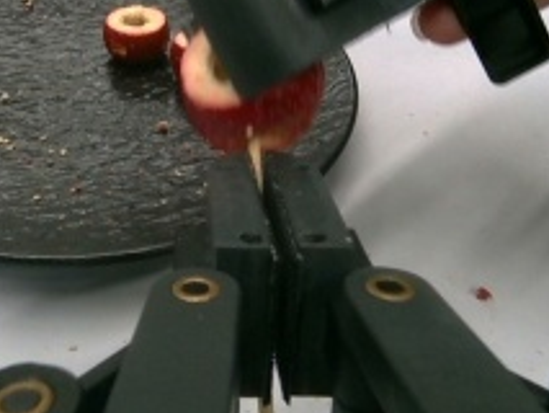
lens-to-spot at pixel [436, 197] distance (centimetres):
22.1
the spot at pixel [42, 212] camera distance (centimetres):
17.0
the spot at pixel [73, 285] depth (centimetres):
17.1
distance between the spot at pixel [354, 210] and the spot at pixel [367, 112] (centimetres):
6.4
